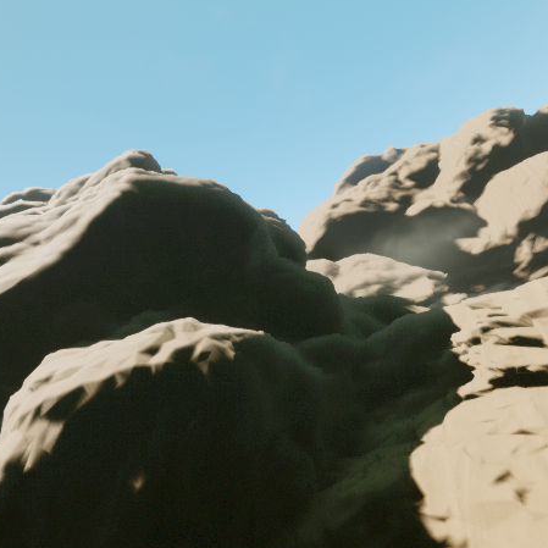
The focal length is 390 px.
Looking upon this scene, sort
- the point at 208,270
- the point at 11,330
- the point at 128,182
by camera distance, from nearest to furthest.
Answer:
the point at 11,330 < the point at 208,270 < the point at 128,182

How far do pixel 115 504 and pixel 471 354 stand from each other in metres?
12.7

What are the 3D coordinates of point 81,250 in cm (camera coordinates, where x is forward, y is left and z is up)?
(2409, 1153, 147)

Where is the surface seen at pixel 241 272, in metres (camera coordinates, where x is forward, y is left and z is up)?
(29.69, 2.44, 0.17)

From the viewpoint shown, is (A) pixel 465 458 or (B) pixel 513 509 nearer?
(B) pixel 513 509

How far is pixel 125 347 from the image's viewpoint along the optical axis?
14.2 m

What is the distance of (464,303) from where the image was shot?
17.1m

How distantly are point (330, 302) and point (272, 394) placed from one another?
46.3ft

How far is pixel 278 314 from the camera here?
26.8 metres

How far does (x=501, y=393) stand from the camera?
42.0 ft

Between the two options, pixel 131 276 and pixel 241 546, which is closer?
pixel 241 546

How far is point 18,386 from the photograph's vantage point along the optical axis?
17.2 meters

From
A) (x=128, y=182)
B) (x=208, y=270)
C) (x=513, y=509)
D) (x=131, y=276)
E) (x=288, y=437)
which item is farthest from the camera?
(x=128, y=182)

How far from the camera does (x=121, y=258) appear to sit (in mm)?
26037

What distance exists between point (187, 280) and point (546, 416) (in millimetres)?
21143

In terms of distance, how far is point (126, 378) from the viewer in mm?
12686

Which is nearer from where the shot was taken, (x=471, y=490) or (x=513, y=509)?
(x=513, y=509)

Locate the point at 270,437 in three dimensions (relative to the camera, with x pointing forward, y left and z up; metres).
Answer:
(13.15, 0.09, -5.27)

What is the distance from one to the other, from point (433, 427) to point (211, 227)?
67.2ft

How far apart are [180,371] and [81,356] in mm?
5419

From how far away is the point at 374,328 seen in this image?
107ft

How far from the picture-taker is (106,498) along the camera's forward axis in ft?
34.0

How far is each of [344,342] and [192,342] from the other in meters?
11.5
